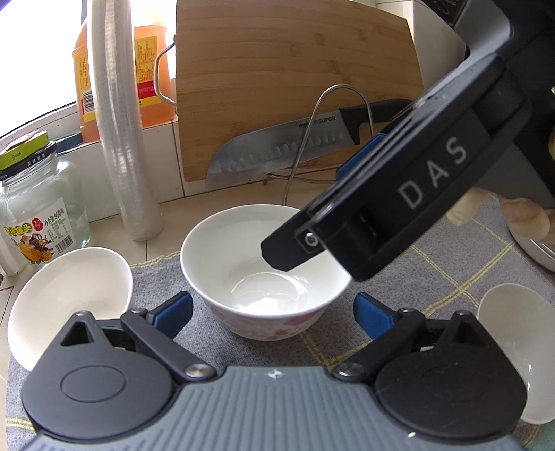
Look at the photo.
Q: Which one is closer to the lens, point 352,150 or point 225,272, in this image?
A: Point 225,272
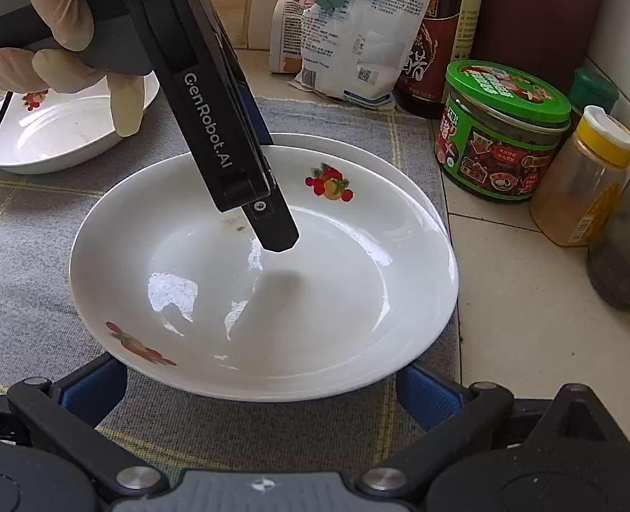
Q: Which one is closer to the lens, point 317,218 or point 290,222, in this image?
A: Point 290,222
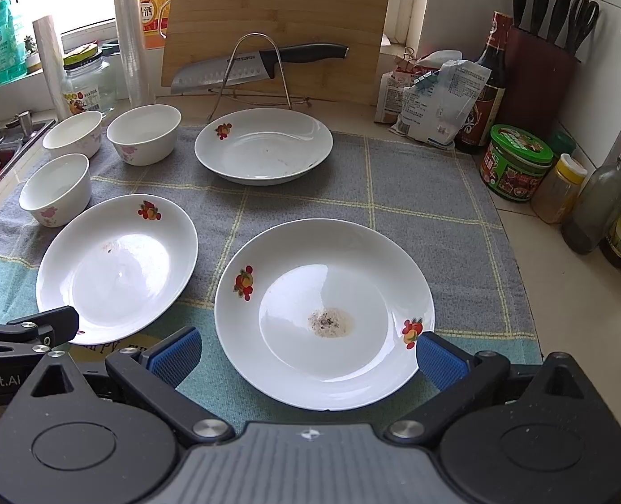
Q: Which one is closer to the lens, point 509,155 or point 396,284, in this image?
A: Point 396,284
